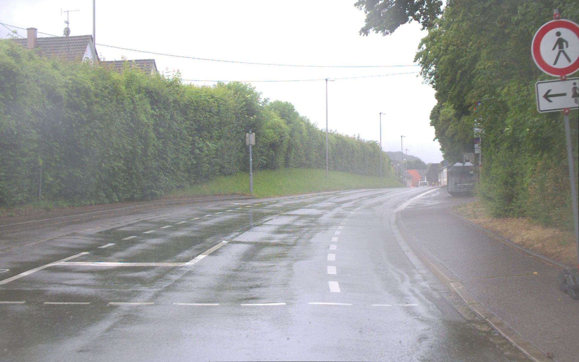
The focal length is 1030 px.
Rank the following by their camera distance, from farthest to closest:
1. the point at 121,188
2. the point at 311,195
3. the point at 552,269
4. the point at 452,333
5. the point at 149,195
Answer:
the point at 311,195
the point at 149,195
the point at 121,188
the point at 552,269
the point at 452,333

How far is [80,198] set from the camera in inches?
1289

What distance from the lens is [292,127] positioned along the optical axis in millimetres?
62861

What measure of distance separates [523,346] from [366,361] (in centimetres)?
159

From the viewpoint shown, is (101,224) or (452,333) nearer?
(452,333)

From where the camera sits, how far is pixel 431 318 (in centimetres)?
1067

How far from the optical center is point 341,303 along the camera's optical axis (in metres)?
11.2

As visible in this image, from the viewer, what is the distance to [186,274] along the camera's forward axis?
14174 mm

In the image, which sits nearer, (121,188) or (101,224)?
(101,224)

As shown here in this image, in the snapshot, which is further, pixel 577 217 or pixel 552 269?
pixel 577 217

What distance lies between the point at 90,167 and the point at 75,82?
3.23 m

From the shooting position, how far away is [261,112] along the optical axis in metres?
55.8

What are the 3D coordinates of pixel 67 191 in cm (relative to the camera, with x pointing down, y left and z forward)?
(41, 668, 3139)

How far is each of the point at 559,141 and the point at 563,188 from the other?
1.39 meters

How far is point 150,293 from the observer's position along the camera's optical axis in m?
12.2

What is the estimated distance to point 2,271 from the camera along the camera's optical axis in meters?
14.6

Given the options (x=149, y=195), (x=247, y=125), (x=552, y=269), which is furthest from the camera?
(x=247, y=125)

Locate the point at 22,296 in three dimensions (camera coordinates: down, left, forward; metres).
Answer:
(3.18, 7.09, 27.63)

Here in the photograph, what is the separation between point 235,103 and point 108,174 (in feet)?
50.9

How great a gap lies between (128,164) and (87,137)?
175 inches

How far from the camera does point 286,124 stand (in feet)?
206

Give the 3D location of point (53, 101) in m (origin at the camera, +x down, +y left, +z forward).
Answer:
(-2.13, 6.59, 29.11)

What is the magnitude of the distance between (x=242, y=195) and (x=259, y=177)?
2028 millimetres
